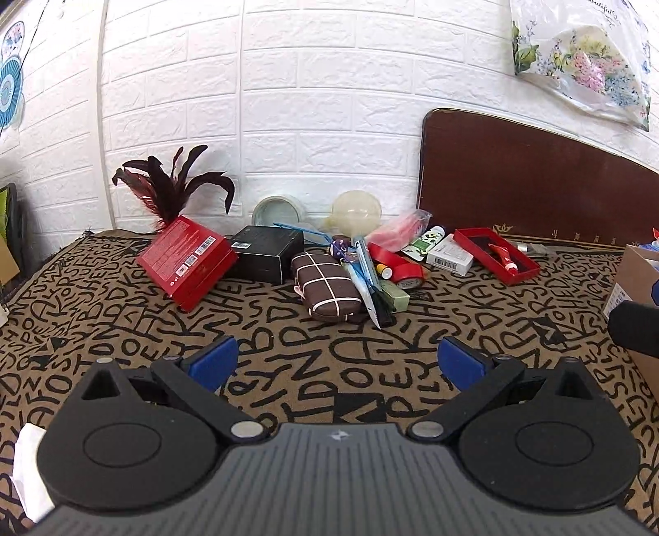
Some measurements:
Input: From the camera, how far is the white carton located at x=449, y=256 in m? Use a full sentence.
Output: The z-distance from the camera to the white carton located at x=449, y=256 is 0.436 m.
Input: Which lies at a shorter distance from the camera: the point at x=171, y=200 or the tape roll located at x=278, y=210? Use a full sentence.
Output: Measured from the camera, the closer of the point at x=171, y=200 and the tape roll located at x=278, y=210 is the point at x=171, y=200.
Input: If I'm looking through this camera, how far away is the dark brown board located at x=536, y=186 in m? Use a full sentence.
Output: The range from the camera to the dark brown board located at x=536, y=186 is 0.449 m.
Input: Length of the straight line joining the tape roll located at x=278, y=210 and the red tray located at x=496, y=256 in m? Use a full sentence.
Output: The segment joining the tape roll located at x=278, y=210 and the red tray located at x=496, y=256 has a length of 0.364 m.
